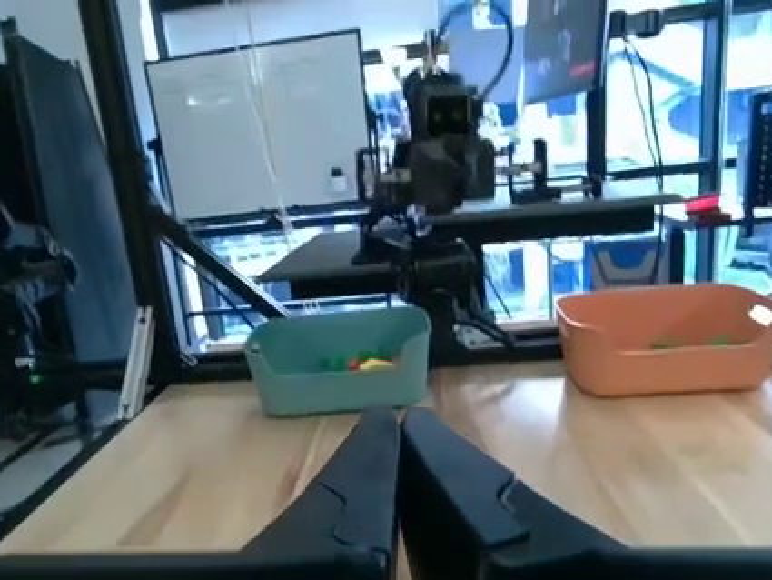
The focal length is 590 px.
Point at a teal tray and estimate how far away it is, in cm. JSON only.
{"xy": [295, 346], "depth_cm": 72.9}
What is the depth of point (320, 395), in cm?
62.2
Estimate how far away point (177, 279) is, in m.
0.773
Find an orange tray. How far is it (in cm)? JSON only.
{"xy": [694, 351], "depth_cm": 56.1}
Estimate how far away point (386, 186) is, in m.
0.575
